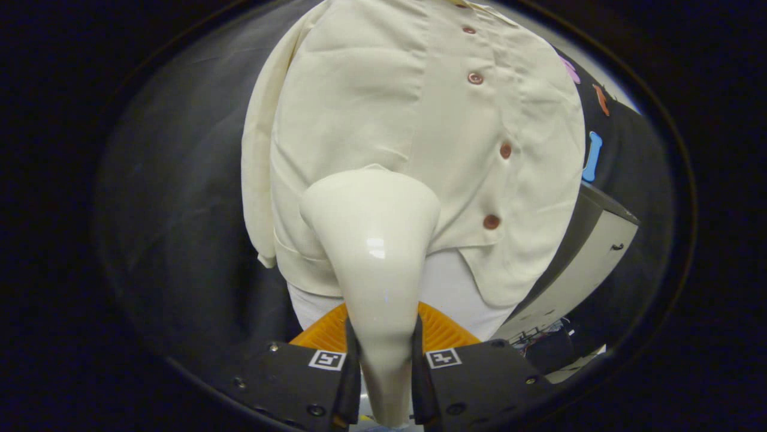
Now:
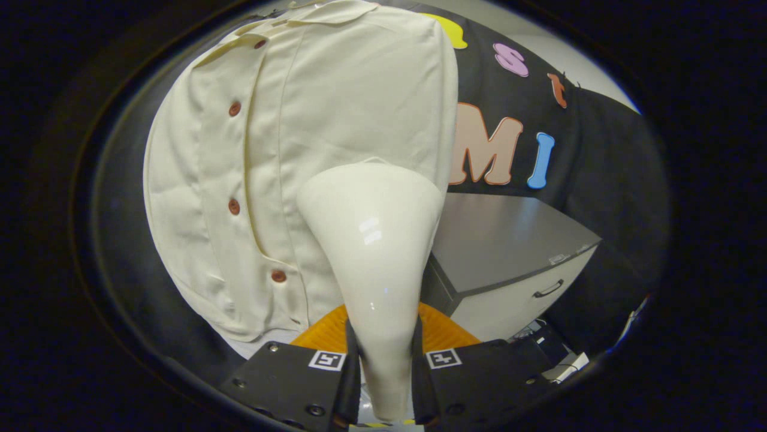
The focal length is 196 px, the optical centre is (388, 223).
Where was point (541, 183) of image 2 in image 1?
[592, 177]
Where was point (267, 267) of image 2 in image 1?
[499, 139]
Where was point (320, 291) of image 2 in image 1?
[528, 180]
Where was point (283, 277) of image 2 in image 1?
[508, 154]
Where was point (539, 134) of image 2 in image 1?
[591, 133]
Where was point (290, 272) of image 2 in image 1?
[515, 151]
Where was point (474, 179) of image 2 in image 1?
hidden
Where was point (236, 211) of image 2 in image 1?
[483, 80]
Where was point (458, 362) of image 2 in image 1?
on the gripper
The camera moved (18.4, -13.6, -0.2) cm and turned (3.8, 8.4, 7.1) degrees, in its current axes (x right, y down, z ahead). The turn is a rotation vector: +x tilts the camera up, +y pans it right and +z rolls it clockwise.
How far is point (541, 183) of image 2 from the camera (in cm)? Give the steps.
In image 1: (592, 177)
Lens distortion: too large to triangulate
Depth ≈ 69.2 cm
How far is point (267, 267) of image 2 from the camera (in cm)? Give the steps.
In image 1: (499, 139)
Lens distortion: too large to triangulate
Depth ≈ 16.0 cm
